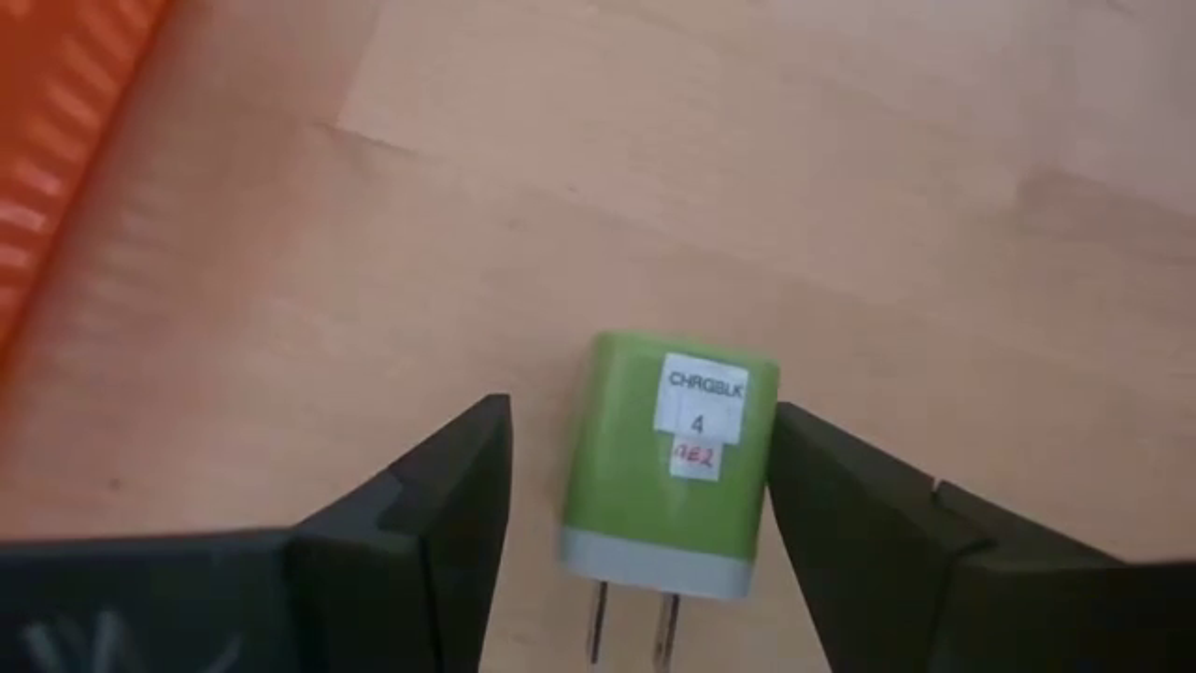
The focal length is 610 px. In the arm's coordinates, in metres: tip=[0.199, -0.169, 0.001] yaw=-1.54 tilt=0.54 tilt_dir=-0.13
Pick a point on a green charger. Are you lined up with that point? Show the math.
Green charger: pixel (675, 430)
Going straight down, the gripper lands at: (656, 436)
Error right in the picture ~ 0.000 m
Error up in the picture ~ 0.001 m
Picture right, in the arm's axes = (cos(yaw), sin(yaw)) = (cos(-1.54), sin(-1.54)) = (0.031, -1.000)
Picture up, in the arm's axes = (-sin(yaw), cos(yaw)) = (1.000, 0.031)
Move = error right * picture right + error up * picture up = 0.000 * (0.031, -1.000) + 0.001 * (1.000, 0.031) = (0.001, 0.000) m
New position = tip + move = (0.199, -0.169) + (0.001, 0.000) = (0.200, -0.169) m
Distance to move = sqrt(0.001**2 + 0.000**2) = 0.001 m
Lined up (within 0.02 m)? 0.001 < 0.02, so yes
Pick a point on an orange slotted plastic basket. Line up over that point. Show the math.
Orange slotted plastic basket: pixel (71, 40)
Going straight down, the gripper lands at: (656, 436)
Error right in the picture ~ -0.096 m
Error up in the picture ~ 0.062 m
Picture right, in the arm's axes = (cos(yaw), sin(yaw)) = (cos(-1.54), sin(-1.54)) = (0.031, -1.000)
Picture up, in the arm's axes = (-sin(yaw), cos(yaw)) = (1.000, 0.031)
Move = error right * picture right + error up * picture up = -0.096 * (0.031, -1.000) + 0.062 * (1.000, 0.031) = (0.059, 0.098) m
New position = tip + move = (0.199, -0.169) + (0.059, 0.098) = (0.258, -0.071) m
Distance to move = sqrt(0.059**2 + 0.098**2) = 0.114 m
Lined up before moving (within 0.02 m)? 0.114 >= 0.02, so no
